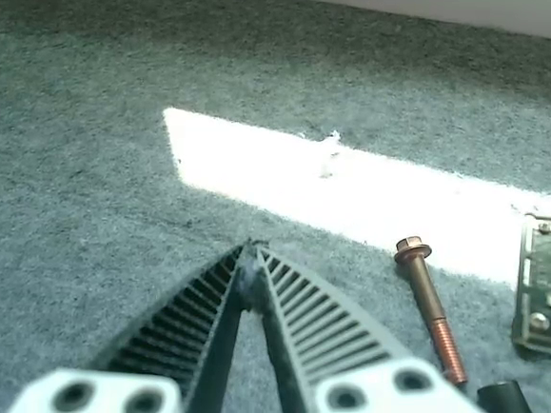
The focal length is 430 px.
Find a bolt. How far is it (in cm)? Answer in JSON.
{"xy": [429, 304], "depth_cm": 21.6}
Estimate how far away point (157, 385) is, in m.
0.070
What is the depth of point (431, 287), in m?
0.221
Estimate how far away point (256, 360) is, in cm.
20.7
